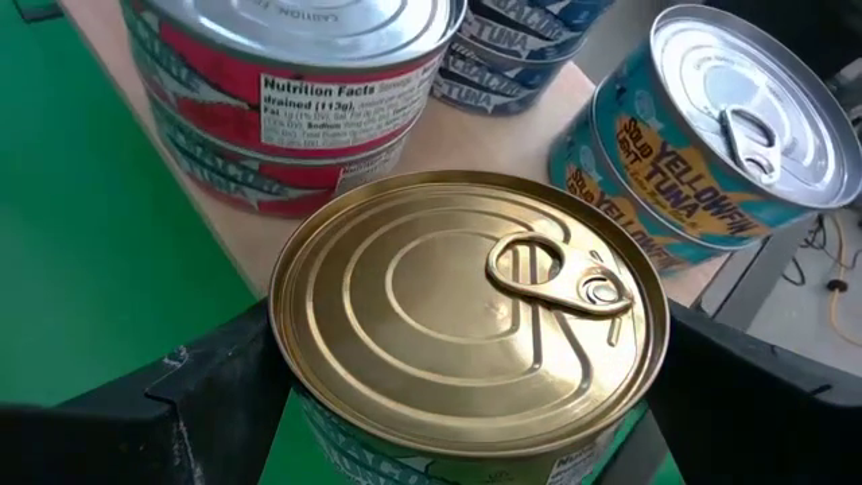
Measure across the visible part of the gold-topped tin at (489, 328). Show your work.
Actual size ≈ 7.7 cm
Edges: (271, 328), (668, 328)
Apparent size = 668 - 271 = 397 px
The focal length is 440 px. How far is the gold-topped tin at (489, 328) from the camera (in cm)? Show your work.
Distance = focal length × actual size / apparent size = 440 × 7.7 / 397 = 8.5 cm
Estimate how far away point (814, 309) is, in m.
1.703
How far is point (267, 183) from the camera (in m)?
0.125
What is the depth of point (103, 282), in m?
0.248
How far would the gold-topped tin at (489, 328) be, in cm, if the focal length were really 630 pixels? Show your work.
Distance = focal length × actual size / apparent size = 630 × 7.7 / 397 = 12.2 cm
